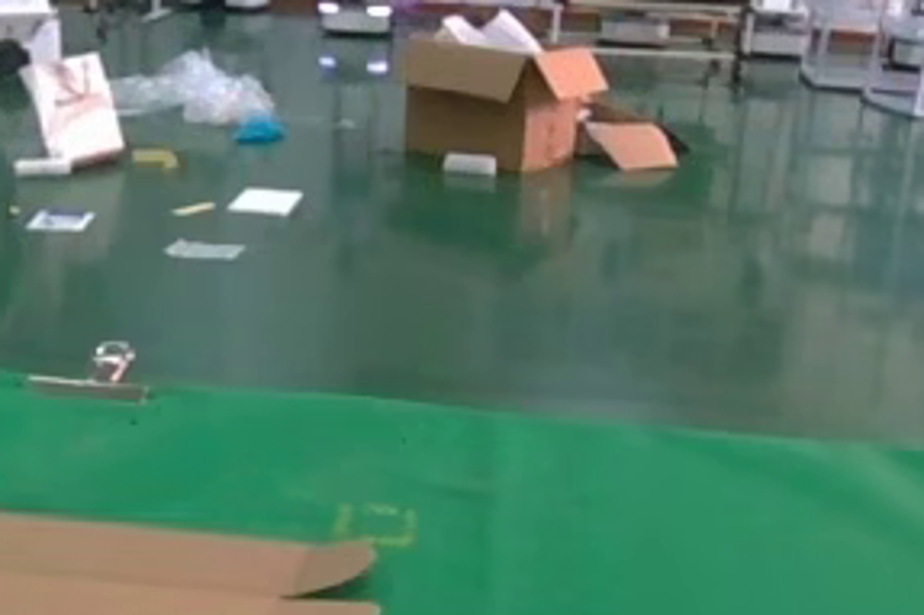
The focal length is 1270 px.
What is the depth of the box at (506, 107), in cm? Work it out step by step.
Actual size ≈ 57.9 cm
Edge pixels: (406, 98), (582, 114)
Size in the image = √((582 − 406)² + (114 − 98)²) = 177 px
Depth = focal length × actual size ÷ size in the image = 1270 × 57.9 ÷ 177 = 415.4 cm
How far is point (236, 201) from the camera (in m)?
3.597
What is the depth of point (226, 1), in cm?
575.3
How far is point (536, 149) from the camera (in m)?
4.052
